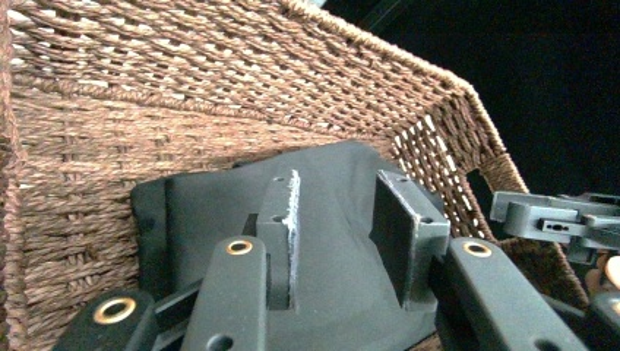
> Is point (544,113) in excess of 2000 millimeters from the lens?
no
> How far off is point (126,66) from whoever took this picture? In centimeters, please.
Around 19.3 centimeters.
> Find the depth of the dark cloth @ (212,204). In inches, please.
Depth: 5.4 inches.
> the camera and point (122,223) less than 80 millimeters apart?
no
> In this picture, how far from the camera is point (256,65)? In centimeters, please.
22.4 centimeters or so.
